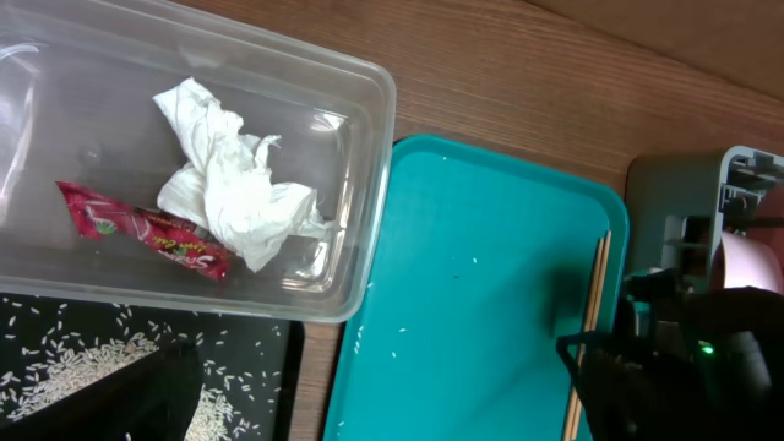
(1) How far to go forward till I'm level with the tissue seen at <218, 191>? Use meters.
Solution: 0.209 m
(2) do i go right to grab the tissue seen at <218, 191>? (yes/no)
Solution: no
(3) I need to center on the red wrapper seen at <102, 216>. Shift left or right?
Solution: left
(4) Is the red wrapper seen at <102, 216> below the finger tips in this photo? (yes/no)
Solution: no
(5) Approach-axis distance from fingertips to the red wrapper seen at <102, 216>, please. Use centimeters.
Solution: 20.1 cm
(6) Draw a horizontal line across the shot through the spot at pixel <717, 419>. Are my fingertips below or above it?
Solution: above
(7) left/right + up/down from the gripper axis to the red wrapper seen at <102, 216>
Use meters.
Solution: left 0.223 m and down 0.056 m
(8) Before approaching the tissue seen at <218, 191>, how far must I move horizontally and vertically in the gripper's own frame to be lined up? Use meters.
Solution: left 0.133 m and down 0.039 m
